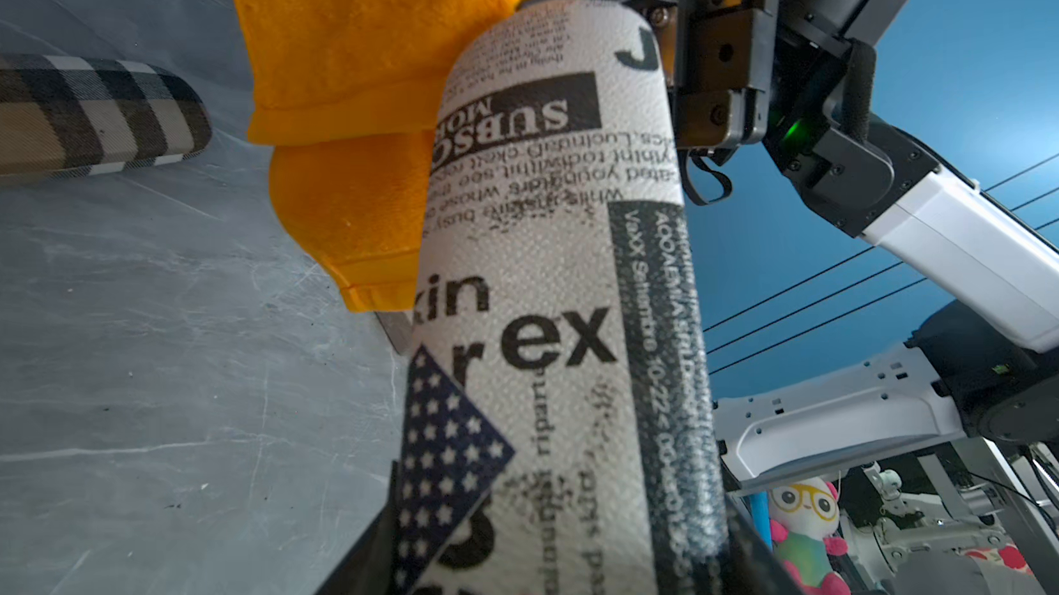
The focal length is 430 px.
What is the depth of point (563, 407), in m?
0.072
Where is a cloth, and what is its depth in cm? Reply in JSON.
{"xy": [373, 19], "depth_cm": 13.6}
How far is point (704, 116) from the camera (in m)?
0.184
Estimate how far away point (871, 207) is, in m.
0.271
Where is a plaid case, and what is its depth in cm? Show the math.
Position in the image: (82, 112)
Edges: (86, 58), (86, 175)
Apparent size = 175 - 58 = 117 px
Physical size: about 6.6 cm
Distance = focal length * physical size / apparent size = 430 * 6.6 / 117 = 24.3 cm
